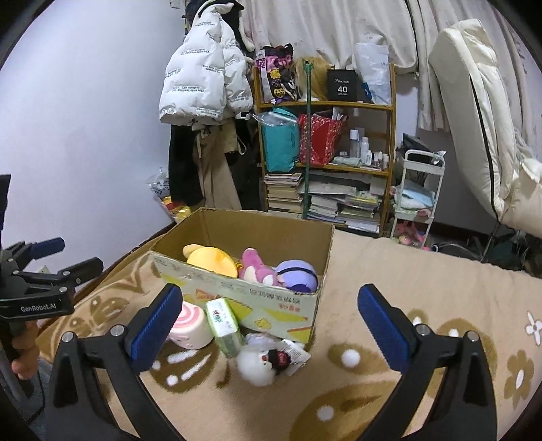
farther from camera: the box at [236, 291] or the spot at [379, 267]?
spot at [379, 267]

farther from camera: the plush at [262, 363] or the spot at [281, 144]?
spot at [281, 144]

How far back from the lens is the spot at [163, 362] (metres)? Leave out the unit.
0.226

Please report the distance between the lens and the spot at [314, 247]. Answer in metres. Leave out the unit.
0.335

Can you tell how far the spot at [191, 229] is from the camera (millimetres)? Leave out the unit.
362

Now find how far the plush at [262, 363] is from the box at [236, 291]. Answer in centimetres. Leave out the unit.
9.3

